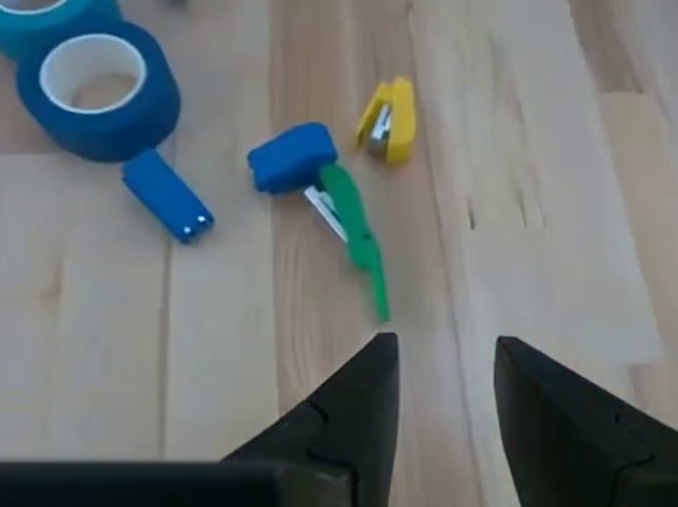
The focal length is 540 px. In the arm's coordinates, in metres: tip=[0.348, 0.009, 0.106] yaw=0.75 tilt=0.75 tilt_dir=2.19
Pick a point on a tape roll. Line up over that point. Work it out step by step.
Tape roll: at (27, 18)
Spot straight below the gripper: (385, 418)
Gap right in the picture ~ -0.168 m
Gap up in the picture ~ 0.167 m
Picture right, in the arm's axes = (cos(yaw), sin(yaw)) = (cos(0.75), sin(0.75)) = (0.732, 0.682)
Picture up, in the arm's axes = (-sin(yaw), cos(yaw)) = (-0.682, 0.732)
Move = gap right * picture right + gap up * picture up = -0.168 * (0.732, 0.682) + 0.167 * (-0.682, 0.732) = (-0.237, 0.008) m
Goal = tip + move = (0.348, 0.009) + (-0.237, 0.008) = (0.111, 0.017) m
Length of the move = sqrt((-0.237)**2 + 0.008**2) = 0.237 m
Already lined up (within 0.02 m)? 0.237 >= 0.02, so no
